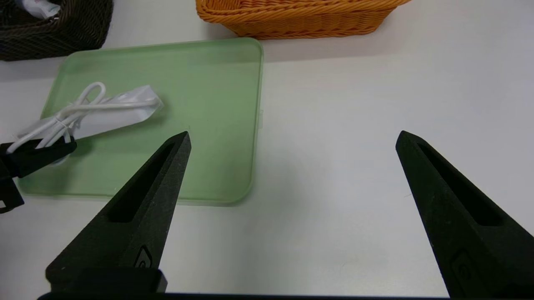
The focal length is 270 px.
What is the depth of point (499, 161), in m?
0.320
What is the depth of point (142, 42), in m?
0.493
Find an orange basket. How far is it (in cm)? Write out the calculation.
Pixel: (260, 19)
Edge pixels: (202, 19), (383, 19)
Size in the image = 383 - 202 = 181 px
Real size ≈ 25.1 cm
Depth = focal length * real size / size in the image = 270 * 25.1 / 181 = 37.4 cm
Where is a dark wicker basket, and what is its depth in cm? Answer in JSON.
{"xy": [36, 38], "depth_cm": 44.3}
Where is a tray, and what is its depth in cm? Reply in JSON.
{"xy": [202, 74], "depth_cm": 44.0}
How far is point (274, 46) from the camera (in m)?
0.438
